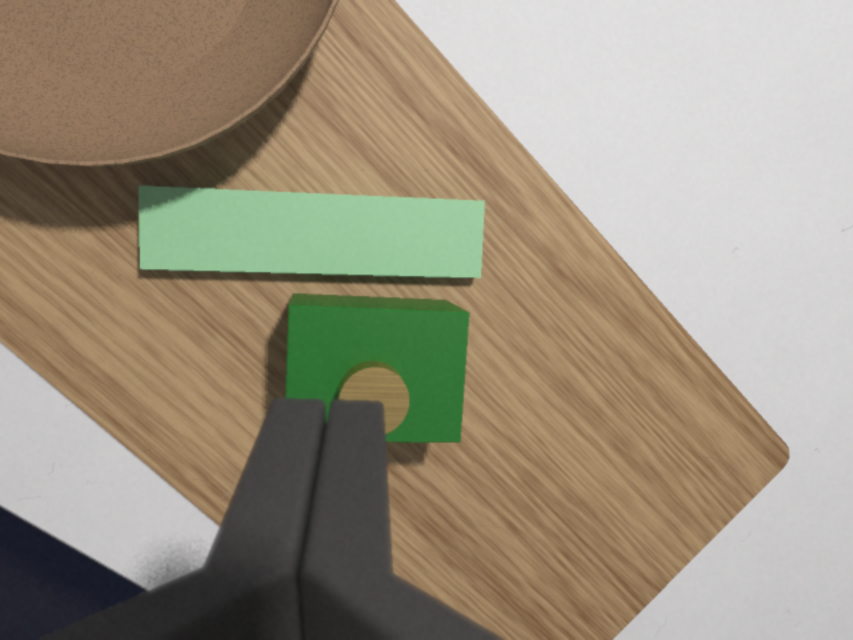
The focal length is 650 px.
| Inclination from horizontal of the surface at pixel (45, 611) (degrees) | 90 |
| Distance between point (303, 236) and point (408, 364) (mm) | 74 |
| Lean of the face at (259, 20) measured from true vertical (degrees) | 58 |
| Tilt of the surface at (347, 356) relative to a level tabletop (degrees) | 0 |
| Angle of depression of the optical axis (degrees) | 78 |
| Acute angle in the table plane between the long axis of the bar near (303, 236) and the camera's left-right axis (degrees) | 2 |
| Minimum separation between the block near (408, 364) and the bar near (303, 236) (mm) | 10 |
